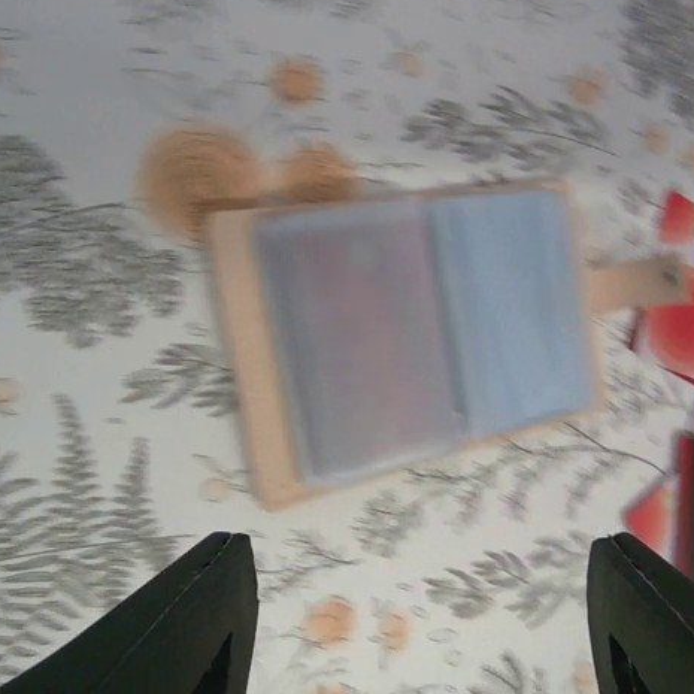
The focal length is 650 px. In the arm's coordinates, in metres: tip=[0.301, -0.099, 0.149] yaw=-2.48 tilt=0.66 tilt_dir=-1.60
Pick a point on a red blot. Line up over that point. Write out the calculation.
Red blot: pixel (685, 324)
Going straight down, the gripper lands at: (242, 457)
Offset right in the picture ≈ 0.215 m
Offset up in the picture ≈ 0.051 m
Picture right, in the arm's axes = (cos(yaw), sin(yaw)) = (cos(-2.48), sin(-2.48)) = (-0.789, -0.614)
Picture up, in the arm's axes = (-sin(yaw), cos(yaw)) = (0.614, -0.789)
Move = offset right × picture right + offset up × picture up = 0.215 × (-0.789, -0.614) + 0.051 × (0.614, -0.789) = (-0.138, -0.172) m
Goal = tip + move = (0.301, -0.099) + (-0.138, -0.172) = (0.163, -0.271) m
Distance to move = √((-0.138)² + (-0.172)²) = 0.221 m
Lined up before the move (within 0.02 m)? 0.221 ≥ 0.02, so no
